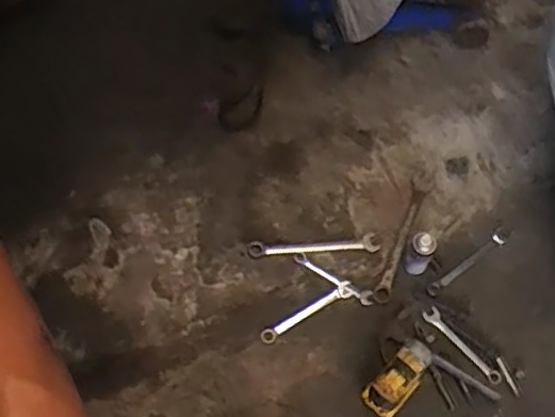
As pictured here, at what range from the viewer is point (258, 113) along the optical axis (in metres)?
1.716

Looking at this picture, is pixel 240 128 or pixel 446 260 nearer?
pixel 446 260

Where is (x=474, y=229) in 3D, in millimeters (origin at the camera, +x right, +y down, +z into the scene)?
(459, 50, 1576)

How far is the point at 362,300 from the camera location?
1.503 metres

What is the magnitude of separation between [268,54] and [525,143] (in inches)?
27.40

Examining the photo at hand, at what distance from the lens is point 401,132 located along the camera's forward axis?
170.0 centimetres

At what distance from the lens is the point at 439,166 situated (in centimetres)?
165.1

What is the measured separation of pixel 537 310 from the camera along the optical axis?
1.462 m

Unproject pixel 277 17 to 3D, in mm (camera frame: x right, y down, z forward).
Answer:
(3, -484, 1788)

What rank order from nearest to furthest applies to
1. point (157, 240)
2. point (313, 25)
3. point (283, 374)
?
point (283, 374)
point (157, 240)
point (313, 25)

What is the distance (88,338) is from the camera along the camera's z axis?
4.839 feet

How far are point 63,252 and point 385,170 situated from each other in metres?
0.763

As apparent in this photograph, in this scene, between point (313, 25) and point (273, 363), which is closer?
point (273, 363)

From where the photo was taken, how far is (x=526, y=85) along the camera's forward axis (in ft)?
5.712

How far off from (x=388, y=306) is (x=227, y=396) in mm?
398

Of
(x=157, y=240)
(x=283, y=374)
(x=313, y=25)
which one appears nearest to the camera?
(x=283, y=374)

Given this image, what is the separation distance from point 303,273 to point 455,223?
0.377 m

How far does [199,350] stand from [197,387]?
0.081 m

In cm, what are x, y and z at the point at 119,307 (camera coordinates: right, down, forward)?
(-34.0, 21.7, 150.9)

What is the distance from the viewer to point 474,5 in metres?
1.824

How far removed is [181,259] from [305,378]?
0.384m

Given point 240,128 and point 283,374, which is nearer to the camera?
point 283,374

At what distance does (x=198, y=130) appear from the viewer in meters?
1.743
